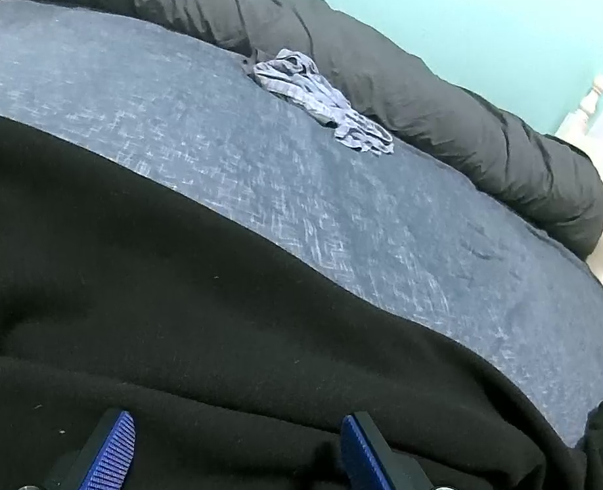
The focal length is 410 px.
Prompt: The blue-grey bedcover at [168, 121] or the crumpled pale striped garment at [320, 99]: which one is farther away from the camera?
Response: The crumpled pale striped garment

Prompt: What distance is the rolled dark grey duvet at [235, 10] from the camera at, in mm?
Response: 660 mm

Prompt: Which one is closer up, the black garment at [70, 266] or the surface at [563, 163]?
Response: The black garment at [70, 266]

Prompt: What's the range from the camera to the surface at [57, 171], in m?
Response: 0.140 m

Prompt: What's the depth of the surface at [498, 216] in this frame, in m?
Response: 0.829 m

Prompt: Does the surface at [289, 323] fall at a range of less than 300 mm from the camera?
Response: Yes

